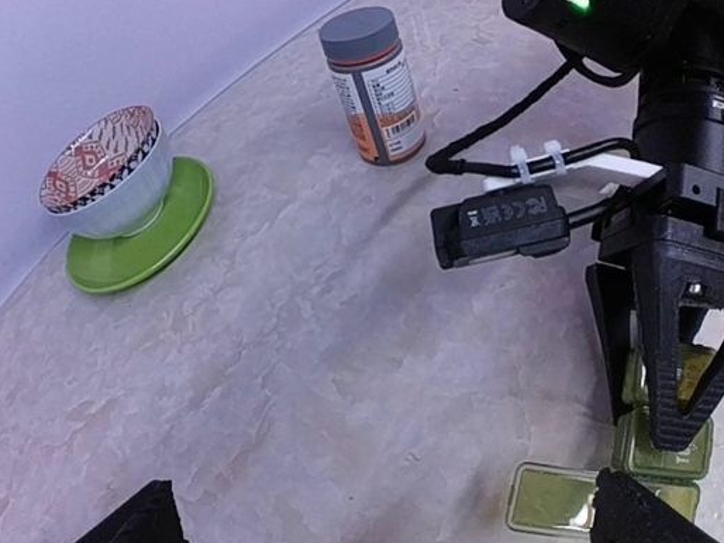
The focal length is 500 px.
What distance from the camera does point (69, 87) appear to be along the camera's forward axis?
1.354ft

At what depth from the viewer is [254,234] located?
1.180 ft

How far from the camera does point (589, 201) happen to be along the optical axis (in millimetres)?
188

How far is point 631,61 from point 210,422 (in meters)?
0.285

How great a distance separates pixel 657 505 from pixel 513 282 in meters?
0.210

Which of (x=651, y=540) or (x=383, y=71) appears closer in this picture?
(x=651, y=540)

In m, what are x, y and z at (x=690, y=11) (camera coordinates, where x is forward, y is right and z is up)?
(0.159, 0.139, 0.111)

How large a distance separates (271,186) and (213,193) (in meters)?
0.056

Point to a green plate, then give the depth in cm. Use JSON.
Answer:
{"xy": [161, 237], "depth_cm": 38.1}

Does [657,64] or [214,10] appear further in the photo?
[214,10]

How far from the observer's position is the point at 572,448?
210 millimetres

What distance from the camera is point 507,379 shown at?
0.241m

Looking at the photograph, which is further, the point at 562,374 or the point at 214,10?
the point at 214,10

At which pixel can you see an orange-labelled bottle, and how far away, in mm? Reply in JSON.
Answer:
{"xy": [372, 89], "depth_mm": 312}

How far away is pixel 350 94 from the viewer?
32.0 centimetres

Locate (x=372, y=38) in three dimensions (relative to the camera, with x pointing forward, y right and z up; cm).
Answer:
(28.7, 0.6, 14.5)

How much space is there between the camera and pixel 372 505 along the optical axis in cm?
22.0

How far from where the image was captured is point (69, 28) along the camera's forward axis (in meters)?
0.386

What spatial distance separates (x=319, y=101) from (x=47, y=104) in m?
0.273

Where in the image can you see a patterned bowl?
[104,173]
